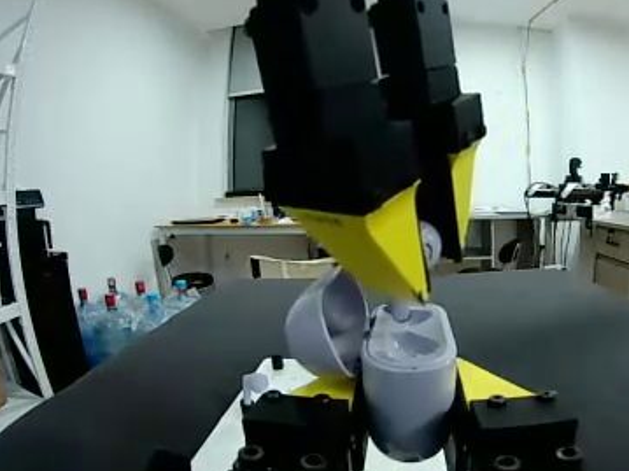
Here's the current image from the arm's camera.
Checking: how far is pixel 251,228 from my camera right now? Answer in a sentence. I'd say 94.7 inches.
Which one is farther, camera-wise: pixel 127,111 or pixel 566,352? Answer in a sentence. It would be pixel 127,111.
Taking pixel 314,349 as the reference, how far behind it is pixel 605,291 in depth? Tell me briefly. Looks like 13.2 inches.
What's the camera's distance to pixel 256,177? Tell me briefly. 124.6 inches from the camera.
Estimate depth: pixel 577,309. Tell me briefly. About 15.7 inches.
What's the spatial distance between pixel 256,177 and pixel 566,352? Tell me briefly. Best guess: 119.4 inches.
